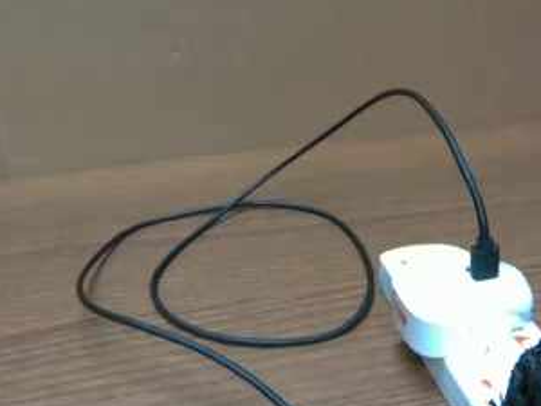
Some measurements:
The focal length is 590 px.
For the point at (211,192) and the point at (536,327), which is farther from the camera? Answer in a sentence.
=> From the camera's viewpoint, the farther of the point at (211,192) and the point at (536,327) is the point at (211,192).
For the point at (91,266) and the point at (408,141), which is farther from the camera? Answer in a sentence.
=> From the camera's viewpoint, the farther of the point at (91,266) and the point at (408,141) is the point at (408,141).
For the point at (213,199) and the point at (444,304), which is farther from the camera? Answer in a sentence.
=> From the camera's viewpoint, the farther of the point at (213,199) and the point at (444,304) is the point at (213,199).
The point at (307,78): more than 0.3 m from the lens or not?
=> yes
